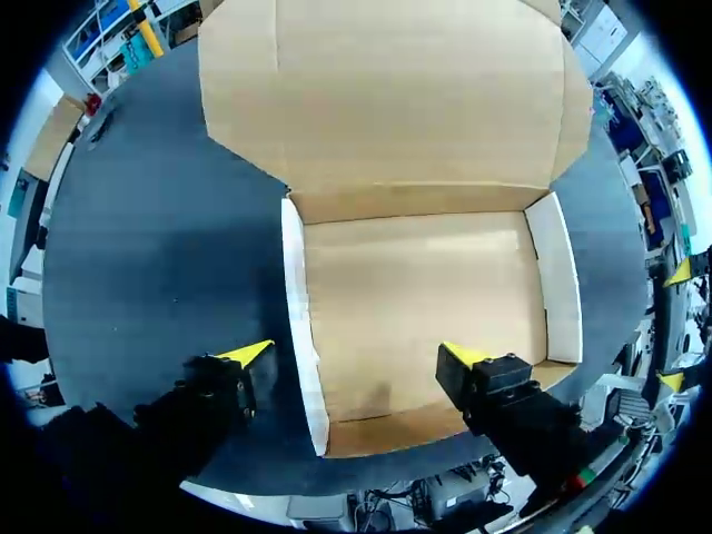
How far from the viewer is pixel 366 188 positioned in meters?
0.120

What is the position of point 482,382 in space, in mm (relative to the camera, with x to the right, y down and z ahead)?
(42, 41, 63)

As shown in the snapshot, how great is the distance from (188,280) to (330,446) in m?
0.146

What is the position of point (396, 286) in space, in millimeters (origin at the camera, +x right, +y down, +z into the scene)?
(24, 16, 146)

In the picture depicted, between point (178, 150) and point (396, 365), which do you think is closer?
point (396, 365)

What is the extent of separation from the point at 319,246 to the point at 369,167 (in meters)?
0.062

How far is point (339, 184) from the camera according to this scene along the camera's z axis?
0.115 meters

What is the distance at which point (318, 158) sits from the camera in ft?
0.324

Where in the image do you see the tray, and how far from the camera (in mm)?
(422, 306), 144 mm

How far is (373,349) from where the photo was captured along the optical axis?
0.451 ft

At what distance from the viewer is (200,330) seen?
133 millimetres

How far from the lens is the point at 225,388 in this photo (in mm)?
59

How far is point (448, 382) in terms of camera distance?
0.304ft

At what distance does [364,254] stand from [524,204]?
0.137 meters

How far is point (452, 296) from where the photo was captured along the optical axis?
0.147 metres

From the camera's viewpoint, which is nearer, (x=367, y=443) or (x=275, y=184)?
(x=367, y=443)

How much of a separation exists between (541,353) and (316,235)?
0.669 ft

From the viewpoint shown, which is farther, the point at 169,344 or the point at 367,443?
the point at 169,344
